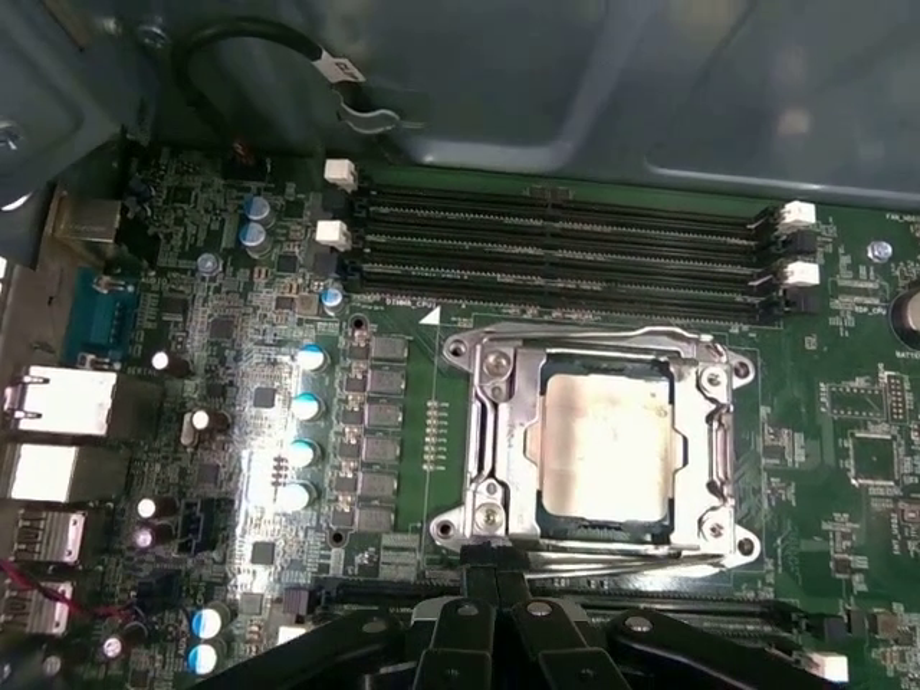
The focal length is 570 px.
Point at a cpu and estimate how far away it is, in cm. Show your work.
Location: (605, 440)
Edges: (604, 521), (608, 374)
Apparent size = sqrt((608 - 604)^2 + (521 - 374)^2) = 147 px
True size: about 4.5 cm
Distance = focal length * true size / apparent size = 570 * 4.5 / 147 = 17.4 cm
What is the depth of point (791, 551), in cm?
18.1
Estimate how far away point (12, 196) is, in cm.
13.7
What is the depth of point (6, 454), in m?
0.144
